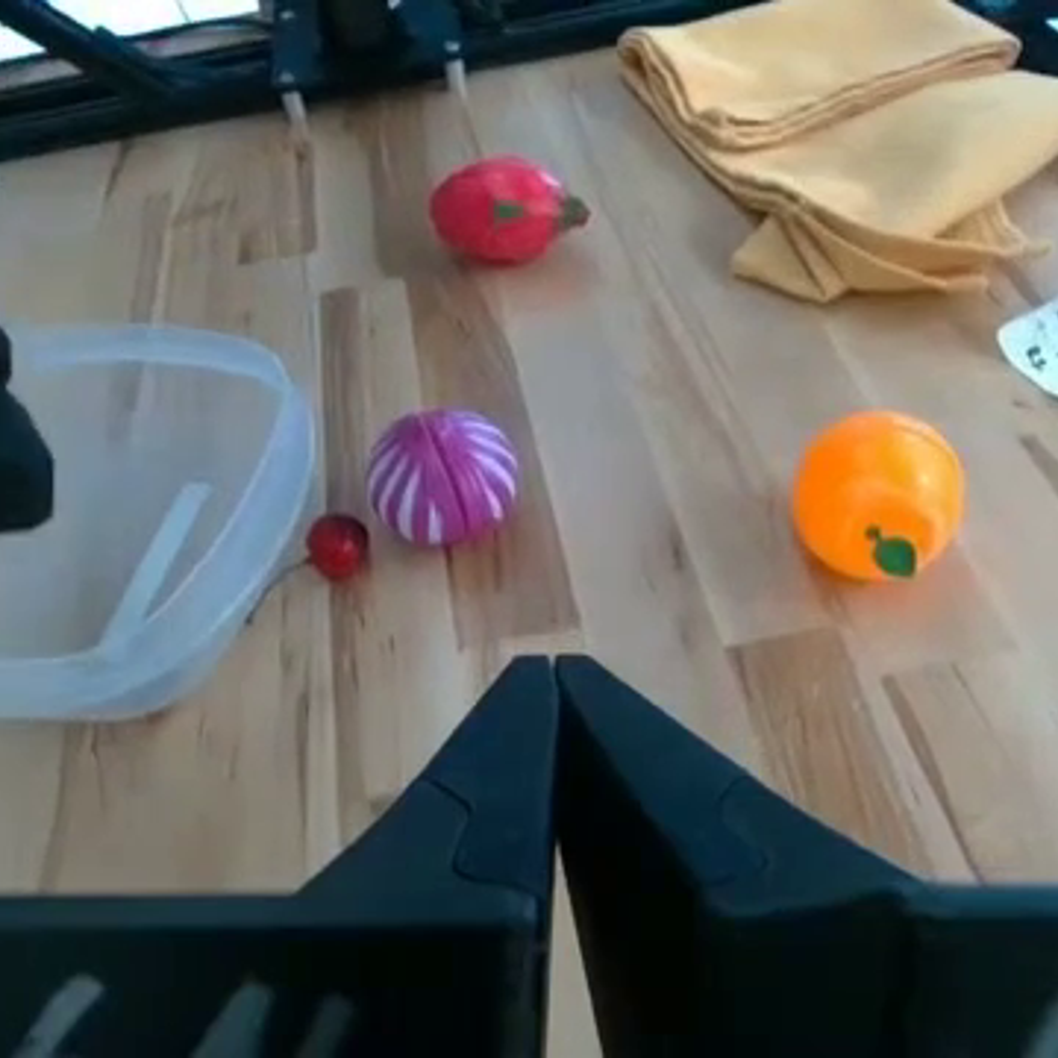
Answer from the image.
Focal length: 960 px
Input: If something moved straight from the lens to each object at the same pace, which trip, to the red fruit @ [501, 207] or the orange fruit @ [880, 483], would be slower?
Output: The red fruit
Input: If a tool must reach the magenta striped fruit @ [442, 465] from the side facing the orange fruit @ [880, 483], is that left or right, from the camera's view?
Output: Right
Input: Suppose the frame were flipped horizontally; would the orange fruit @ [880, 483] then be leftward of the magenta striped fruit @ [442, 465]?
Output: Yes
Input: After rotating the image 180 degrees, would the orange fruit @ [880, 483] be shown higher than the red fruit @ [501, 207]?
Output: Yes
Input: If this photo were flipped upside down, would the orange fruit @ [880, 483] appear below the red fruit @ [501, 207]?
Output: No
